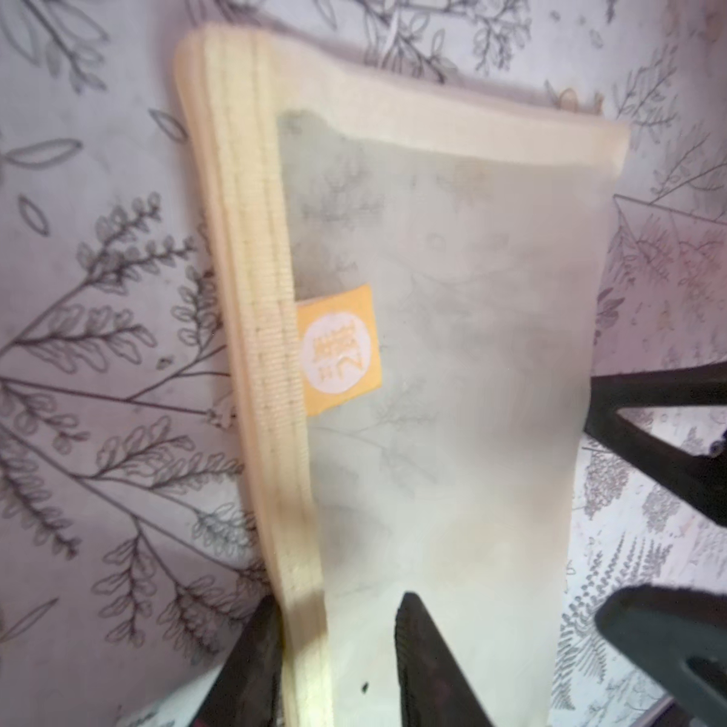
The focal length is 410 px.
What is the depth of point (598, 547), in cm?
18.6
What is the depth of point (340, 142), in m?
0.079
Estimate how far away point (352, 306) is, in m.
0.085
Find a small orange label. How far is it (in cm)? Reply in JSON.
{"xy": [340, 349], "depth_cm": 8.5}
